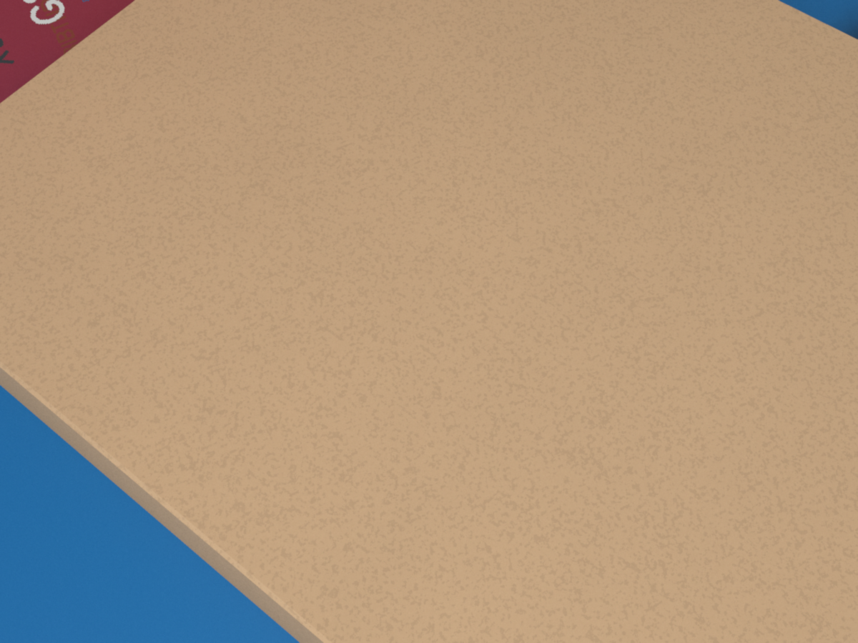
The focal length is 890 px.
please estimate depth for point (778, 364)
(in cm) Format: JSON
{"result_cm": 17.0}
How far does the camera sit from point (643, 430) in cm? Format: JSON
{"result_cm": 16.3}
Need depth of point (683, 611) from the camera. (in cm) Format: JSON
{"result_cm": 14.9}
